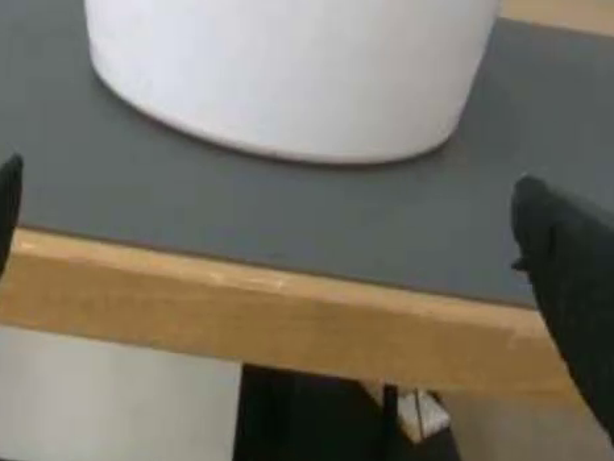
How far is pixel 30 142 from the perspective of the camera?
0.833 ft

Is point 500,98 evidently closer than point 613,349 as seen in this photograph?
No

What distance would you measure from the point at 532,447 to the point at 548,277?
57.35 inches

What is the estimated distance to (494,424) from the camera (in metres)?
1.50

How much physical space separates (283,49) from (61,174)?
9.5 cm

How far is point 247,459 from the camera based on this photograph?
1.21m

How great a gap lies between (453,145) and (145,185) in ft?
0.54

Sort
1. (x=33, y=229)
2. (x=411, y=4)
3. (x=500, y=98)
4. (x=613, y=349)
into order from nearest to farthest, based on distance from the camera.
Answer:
(x=613, y=349), (x=33, y=229), (x=411, y=4), (x=500, y=98)

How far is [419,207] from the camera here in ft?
0.90

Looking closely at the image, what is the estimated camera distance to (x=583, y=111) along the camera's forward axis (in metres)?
0.41

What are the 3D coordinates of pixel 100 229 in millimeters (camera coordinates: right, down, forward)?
(-73, 0, 218)

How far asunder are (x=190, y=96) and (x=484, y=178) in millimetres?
139

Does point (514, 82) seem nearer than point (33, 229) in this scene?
No

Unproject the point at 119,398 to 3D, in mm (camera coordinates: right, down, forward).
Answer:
(-320, 214, 1059)

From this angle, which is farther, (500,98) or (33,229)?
(500,98)

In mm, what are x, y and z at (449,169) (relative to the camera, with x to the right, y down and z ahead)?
(65, -22, 310)

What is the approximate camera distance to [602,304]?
0.11 m

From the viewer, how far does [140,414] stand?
3.521 ft

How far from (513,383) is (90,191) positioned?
16.3 cm

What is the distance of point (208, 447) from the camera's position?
3.635ft

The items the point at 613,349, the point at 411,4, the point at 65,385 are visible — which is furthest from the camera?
the point at 65,385

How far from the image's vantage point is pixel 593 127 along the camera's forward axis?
391 millimetres

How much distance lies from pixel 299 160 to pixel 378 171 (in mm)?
38
